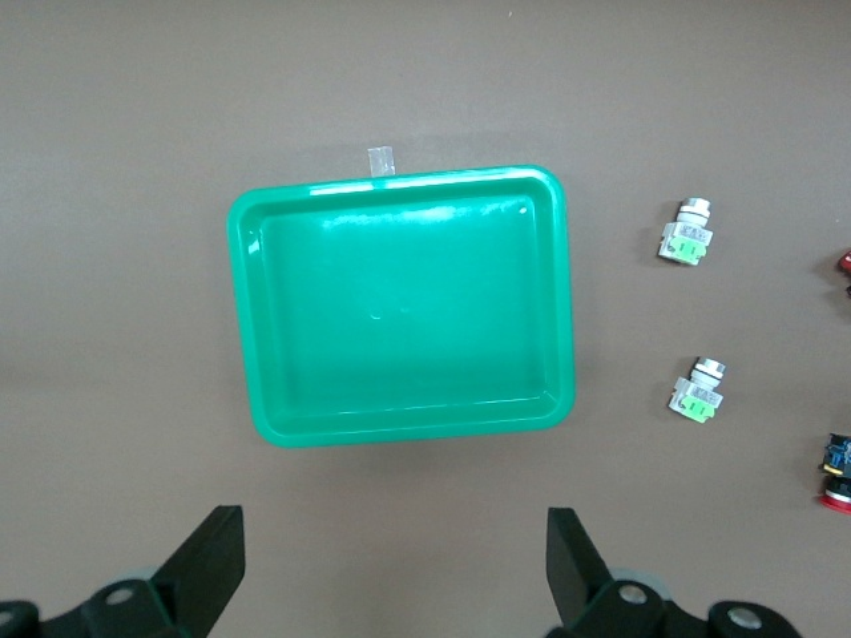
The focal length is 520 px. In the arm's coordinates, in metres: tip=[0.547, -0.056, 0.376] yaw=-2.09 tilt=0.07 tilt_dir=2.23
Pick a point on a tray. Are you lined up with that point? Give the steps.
Tray: pixel (403, 299)
Spot straight below the gripper: (430, 326)
Offset right in the image ≈ -0.028 m
Offset up in the image ≈ 0.030 m
Image right, in the arm's axes = (cos(yaw), sin(yaw)) = (cos(-2.09), sin(-2.09)) = (-0.496, -0.868)
Image up, in the arm's axes = (-sin(yaw), cos(yaw)) = (0.868, -0.496)
Move = offset right × image right + offset up × image up = -0.028 × (-0.496, -0.868) + 0.030 × (0.868, -0.496) = (0.040, 0.009) m
Target = tip + move = (0.547, -0.056) + (0.040, 0.009) = (0.587, -0.047) m
Length of the move = √(0.040² + 0.009²) = 0.041 m
Lined up (within 0.02 m)? 0.041 ≥ 0.02, so no
